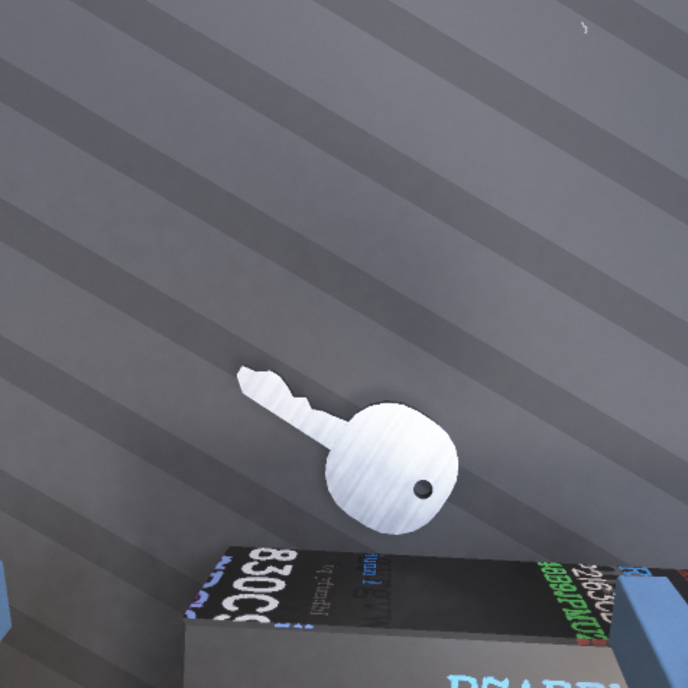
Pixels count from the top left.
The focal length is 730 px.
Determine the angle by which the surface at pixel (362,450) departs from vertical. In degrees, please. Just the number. 90
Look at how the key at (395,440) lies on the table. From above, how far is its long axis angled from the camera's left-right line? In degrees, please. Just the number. 33
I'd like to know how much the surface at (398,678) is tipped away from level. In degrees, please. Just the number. 0
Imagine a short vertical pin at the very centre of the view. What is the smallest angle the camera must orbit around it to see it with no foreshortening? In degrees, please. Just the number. 85
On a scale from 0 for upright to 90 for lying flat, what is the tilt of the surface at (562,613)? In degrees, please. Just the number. 0
